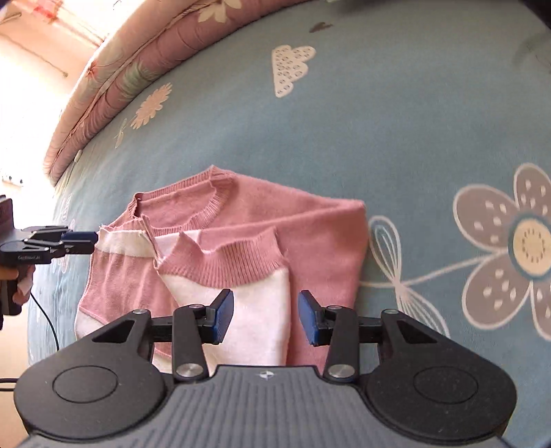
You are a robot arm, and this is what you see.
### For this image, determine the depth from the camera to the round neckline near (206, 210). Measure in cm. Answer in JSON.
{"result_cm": 29.6}

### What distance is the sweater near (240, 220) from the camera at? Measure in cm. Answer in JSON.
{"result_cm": 25.8}

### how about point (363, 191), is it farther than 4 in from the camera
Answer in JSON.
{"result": true}

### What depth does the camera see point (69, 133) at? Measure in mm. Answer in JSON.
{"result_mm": 924}

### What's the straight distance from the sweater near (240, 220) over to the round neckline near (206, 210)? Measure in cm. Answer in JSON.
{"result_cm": 6.0}

